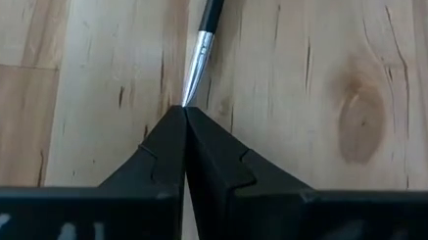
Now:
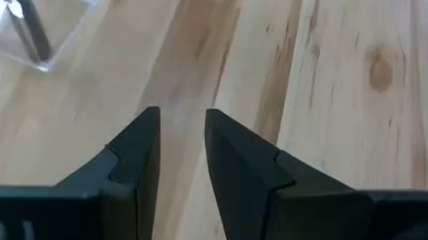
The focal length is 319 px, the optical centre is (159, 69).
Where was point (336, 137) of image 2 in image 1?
out of view
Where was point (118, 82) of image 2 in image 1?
out of view
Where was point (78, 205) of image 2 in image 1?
on the gripper
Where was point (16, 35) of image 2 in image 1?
out of view
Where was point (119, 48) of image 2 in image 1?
out of view
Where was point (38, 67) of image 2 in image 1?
out of view
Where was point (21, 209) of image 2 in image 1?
on the gripper
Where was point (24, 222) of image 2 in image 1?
on the gripper
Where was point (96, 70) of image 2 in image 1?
out of view
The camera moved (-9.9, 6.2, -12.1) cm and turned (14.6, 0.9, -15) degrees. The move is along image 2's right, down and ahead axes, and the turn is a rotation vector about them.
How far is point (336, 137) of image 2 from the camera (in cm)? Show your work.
Same point in image 1: out of view, so can't triangulate
Estimated depth ≈ 20.1 cm
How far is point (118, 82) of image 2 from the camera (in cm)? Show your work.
Same point in image 1: out of view, so can't triangulate
Estimated depth ≈ 19.6 cm
